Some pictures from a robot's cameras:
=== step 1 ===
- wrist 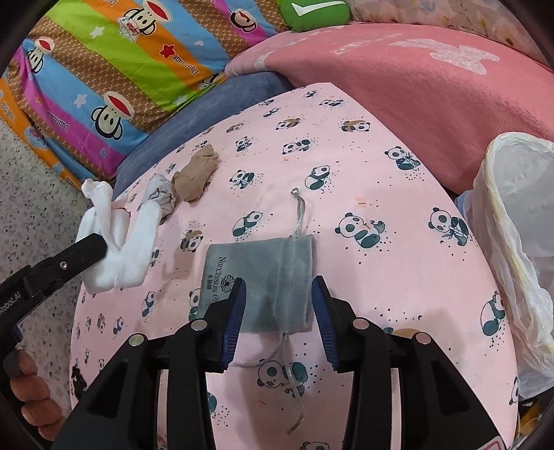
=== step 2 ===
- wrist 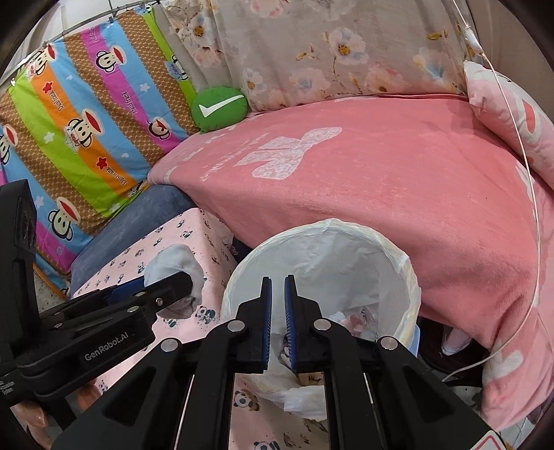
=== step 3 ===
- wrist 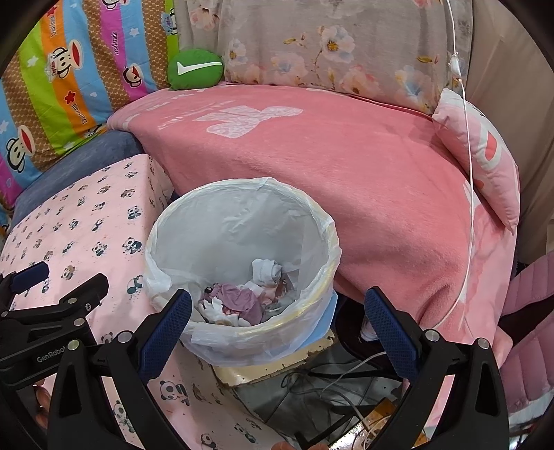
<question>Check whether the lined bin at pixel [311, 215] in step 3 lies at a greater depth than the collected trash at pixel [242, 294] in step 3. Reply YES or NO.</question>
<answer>NO</answer>
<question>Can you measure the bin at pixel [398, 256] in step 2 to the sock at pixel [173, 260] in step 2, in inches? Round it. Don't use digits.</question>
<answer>Nine inches</answer>
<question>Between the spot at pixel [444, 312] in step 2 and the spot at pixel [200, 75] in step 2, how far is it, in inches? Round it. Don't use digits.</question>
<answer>Sixty inches</answer>
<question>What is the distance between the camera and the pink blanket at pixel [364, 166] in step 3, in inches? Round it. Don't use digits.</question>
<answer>Thirteen inches</answer>
